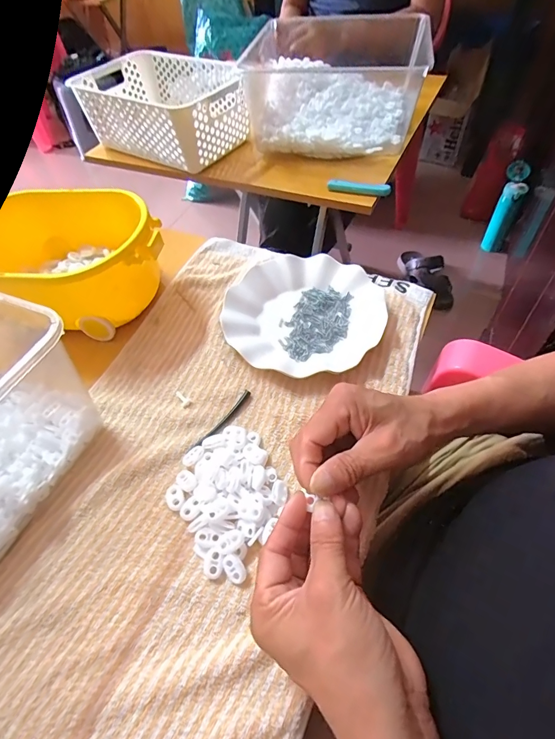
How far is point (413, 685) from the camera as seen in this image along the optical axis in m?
0.207

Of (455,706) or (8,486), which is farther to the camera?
(8,486)

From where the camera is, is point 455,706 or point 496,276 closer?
point 455,706

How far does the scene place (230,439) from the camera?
1.195 ft

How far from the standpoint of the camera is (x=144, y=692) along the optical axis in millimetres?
264

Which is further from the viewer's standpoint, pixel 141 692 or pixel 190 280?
pixel 190 280

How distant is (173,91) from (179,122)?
313 mm

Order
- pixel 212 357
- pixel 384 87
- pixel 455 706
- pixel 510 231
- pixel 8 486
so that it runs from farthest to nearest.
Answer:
pixel 510 231
pixel 384 87
pixel 212 357
pixel 8 486
pixel 455 706

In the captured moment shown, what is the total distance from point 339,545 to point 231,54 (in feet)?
4.925

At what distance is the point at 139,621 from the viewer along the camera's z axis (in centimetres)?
29.0

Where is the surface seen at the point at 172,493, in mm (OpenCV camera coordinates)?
(-93, 109, 341)

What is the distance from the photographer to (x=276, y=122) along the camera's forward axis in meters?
0.695

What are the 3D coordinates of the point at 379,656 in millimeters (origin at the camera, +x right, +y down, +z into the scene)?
(53, 149, 201)

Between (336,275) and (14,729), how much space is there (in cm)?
49.1

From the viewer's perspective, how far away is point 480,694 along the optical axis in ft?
0.693

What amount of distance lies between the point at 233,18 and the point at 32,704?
1.670 m

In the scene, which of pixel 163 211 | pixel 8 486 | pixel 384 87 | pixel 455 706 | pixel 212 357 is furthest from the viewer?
pixel 163 211

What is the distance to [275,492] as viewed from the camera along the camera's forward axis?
12.89 inches

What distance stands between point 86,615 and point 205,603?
9.2 cm

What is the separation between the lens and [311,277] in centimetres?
49.2

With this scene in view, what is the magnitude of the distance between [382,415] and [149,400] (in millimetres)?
247

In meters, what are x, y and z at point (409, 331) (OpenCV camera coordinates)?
(0.150, -0.043, 0.439)

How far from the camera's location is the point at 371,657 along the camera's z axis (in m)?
0.199
